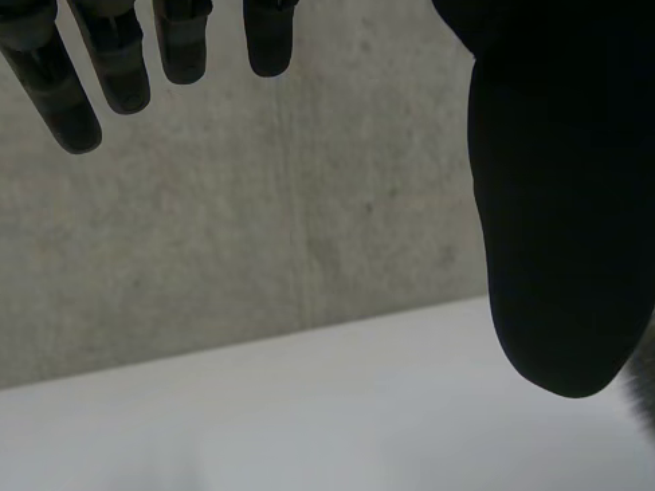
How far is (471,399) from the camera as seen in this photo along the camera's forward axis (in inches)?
19.59

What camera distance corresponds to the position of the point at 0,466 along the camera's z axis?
0.425m

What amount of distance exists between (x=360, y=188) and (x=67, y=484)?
18.61 inches

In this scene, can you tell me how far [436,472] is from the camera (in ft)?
1.275

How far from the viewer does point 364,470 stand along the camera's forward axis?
39.6cm

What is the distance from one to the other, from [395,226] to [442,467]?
1.247ft

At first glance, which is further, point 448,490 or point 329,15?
point 329,15

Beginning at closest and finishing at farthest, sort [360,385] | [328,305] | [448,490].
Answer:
[448,490], [360,385], [328,305]

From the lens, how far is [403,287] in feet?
2.430

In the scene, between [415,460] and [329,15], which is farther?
[329,15]

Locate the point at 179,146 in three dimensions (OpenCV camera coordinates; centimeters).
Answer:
(-17.4, -11.5, 61.4)

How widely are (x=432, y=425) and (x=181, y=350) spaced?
33.7cm

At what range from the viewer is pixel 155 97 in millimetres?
598

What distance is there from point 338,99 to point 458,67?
17.2cm

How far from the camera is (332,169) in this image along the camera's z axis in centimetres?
68.1

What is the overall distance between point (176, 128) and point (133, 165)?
0.217 feet

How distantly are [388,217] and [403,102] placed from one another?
14.9 centimetres

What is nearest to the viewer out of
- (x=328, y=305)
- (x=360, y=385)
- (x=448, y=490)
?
(x=448, y=490)

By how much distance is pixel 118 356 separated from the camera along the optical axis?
2.046 feet

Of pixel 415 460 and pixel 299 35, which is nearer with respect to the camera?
pixel 415 460

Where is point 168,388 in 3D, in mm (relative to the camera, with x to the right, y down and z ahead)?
(-174, 156, 557)

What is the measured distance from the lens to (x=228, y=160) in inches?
25.02

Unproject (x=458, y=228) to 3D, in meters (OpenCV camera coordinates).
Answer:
(0.182, -0.023, 0.754)
